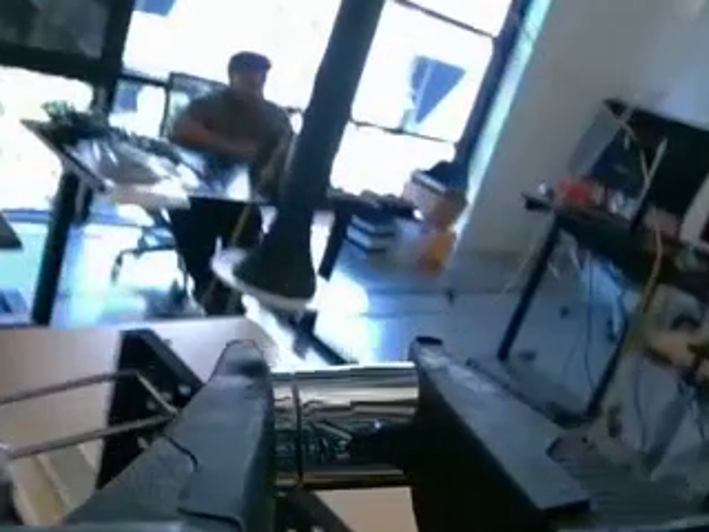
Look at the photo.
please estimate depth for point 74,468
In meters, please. Close to 0.920 m.
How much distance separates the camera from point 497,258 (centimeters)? Approximately 508.8 cm.
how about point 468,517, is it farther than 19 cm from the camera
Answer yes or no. no
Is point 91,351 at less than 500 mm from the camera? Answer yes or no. no
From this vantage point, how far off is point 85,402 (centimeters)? About 110.1 cm from the camera.
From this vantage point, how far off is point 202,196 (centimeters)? The depth is 237.6 cm.
